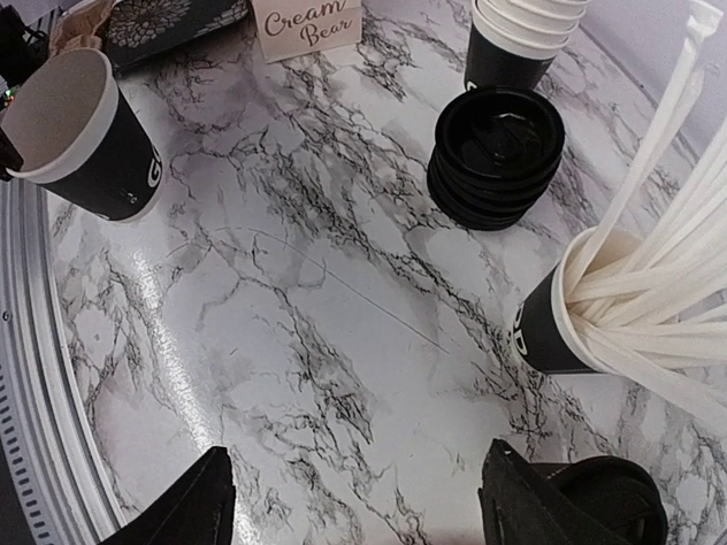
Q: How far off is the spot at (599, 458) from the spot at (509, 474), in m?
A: ~0.131 metres
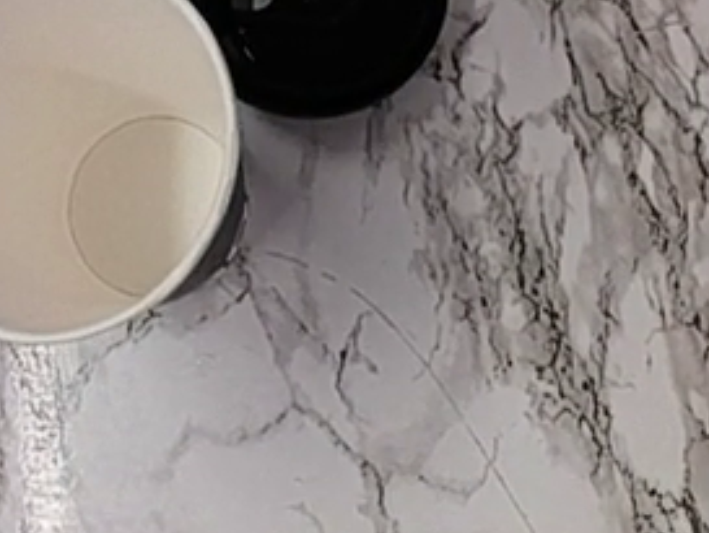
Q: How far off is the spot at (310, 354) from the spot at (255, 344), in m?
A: ~0.018 metres
